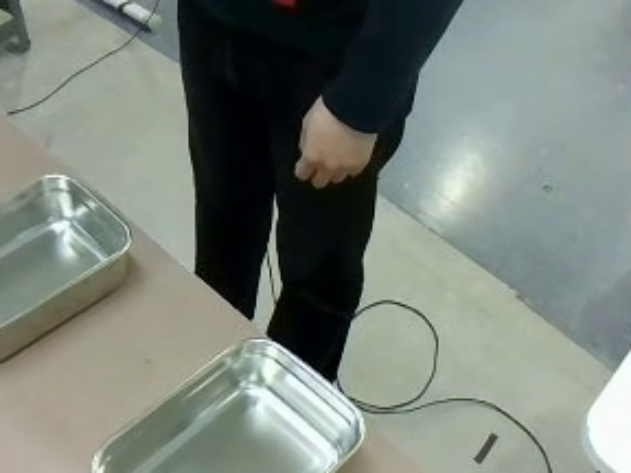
closer one? the spot at (141, 169) / the spot at (461, 432)
A) the spot at (141, 169)
B) the spot at (461, 432)
B
Can you tell how far the spot at (292, 255) is from the camera?
A) 1.26 m
B) 0.74 m
A
The spot at (314, 279) and the spot at (292, 255): distance?
A) 0.06 m
B) 0.03 m
A
need distance the spot at (285, 320) to the spot at (141, 169)
A) 2.06 m
B) 3.08 m
C) 1.38 m
D) 0.92 m
D
Estimate the distance between the camera and the spot at (314, 279).
A) 0.28 m
B) 1.28 m
C) 0.47 m
D) 0.77 m
B
